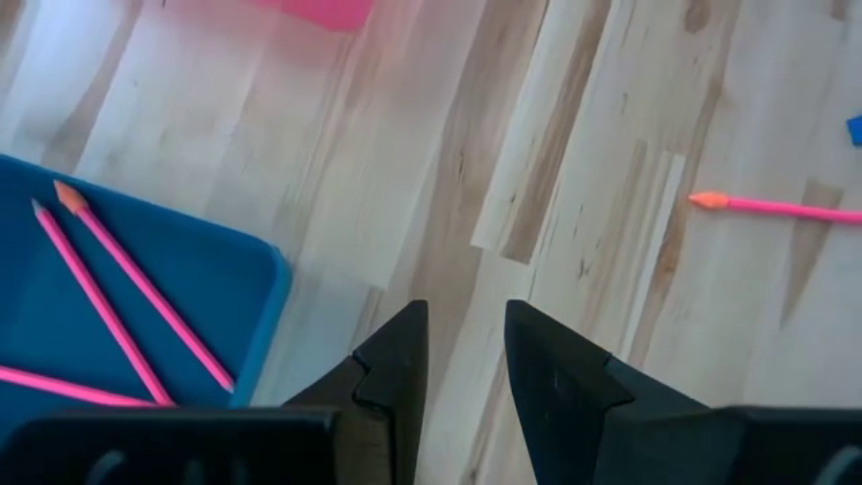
Suppose the pink stick at <190, 338> gets flicked horizontally so it leaves the picture as soon as possible. Does it go right or left? left
If you were moving the pink stick at <190, 338> instead, would you move it left or right, as the camera sees it, to put it dead centre? right
